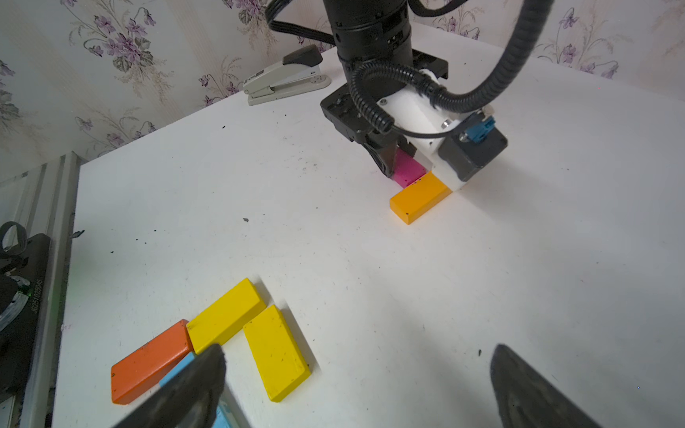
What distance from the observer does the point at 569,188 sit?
0.856 feet

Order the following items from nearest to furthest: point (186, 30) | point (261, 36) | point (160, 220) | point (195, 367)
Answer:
point (195, 367), point (160, 220), point (186, 30), point (261, 36)

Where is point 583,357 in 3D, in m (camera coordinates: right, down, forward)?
(0.168, 0.093, 0.180)

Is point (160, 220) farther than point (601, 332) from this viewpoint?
Yes

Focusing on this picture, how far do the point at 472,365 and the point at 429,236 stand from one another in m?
0.106

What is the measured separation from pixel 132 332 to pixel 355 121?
277 millimetres

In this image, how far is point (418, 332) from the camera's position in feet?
0.689

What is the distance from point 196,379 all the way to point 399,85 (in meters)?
0.211

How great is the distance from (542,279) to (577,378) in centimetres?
6.7

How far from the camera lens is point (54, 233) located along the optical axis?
0.363m

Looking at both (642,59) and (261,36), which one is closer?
(642,59)

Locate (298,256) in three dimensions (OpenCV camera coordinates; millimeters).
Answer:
(-44, 40, 273)

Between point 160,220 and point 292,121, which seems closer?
point 160,220

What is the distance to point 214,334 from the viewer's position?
22.8 cm

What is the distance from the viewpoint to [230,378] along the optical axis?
21.7 cm

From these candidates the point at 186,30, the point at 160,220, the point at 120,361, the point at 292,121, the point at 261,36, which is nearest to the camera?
the point at 120,361

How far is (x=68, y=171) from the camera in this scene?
17.83 inches

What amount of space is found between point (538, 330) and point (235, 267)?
0.889 ft

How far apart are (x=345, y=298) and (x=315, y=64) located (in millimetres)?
381

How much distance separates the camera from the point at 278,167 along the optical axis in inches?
14.27

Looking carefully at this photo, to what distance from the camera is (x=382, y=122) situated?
187 millimetres

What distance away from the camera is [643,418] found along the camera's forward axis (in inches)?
6.21

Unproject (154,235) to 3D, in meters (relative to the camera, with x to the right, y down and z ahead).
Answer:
(-0.226, 0.024, 0.329)
